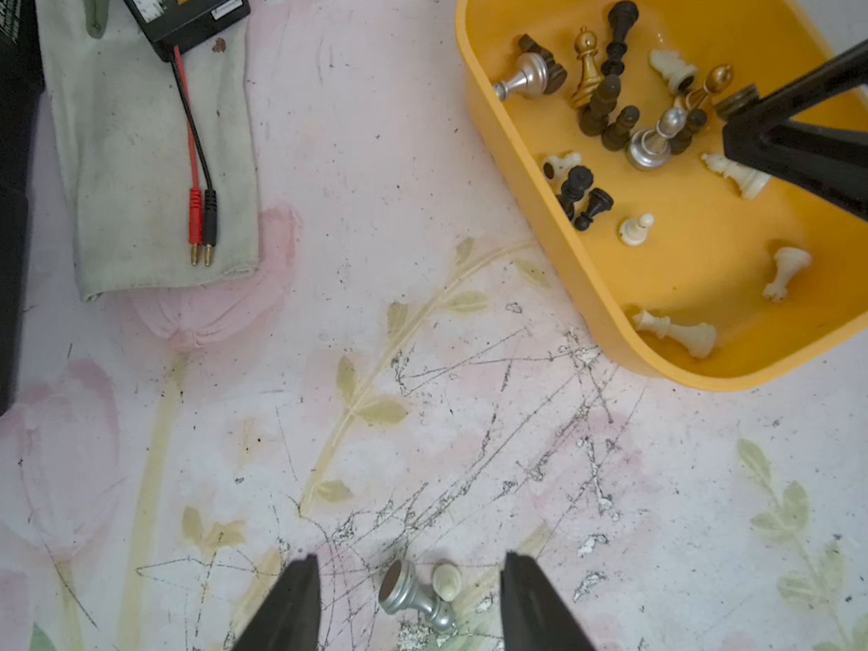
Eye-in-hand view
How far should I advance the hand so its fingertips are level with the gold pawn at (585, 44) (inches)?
10.1 inches.
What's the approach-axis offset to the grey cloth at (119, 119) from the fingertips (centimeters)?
24.7 centimeters.
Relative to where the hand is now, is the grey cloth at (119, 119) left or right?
Left.
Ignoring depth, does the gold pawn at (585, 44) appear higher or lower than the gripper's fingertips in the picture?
Higher.
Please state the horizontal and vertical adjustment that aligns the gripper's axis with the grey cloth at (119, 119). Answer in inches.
Left by 7.0 inches; up by 2.4 inches.
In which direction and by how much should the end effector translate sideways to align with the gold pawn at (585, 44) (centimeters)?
Right by 10.4 centimeters.
